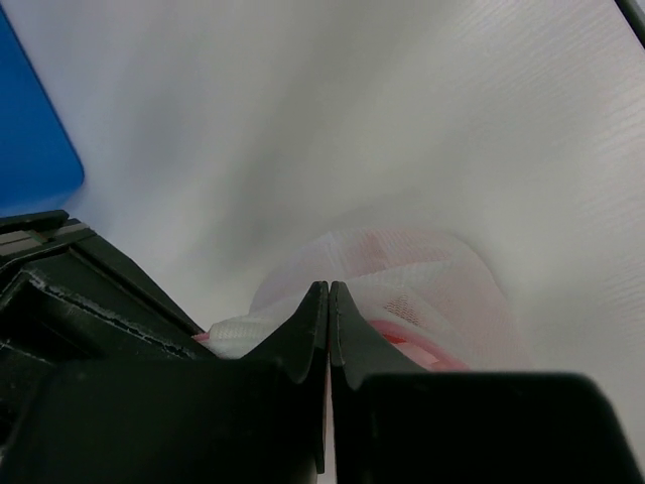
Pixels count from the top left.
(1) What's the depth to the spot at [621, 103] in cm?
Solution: 20.0 centimetres.
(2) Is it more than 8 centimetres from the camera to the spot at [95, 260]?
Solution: Yes.
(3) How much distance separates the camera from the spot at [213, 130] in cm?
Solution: 34.4 centimetres.
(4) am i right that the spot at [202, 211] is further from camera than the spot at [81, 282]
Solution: Yes.
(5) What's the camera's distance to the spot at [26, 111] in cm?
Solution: 42.2 centimetres.
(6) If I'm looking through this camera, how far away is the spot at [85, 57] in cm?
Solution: 40.3 centimetres.
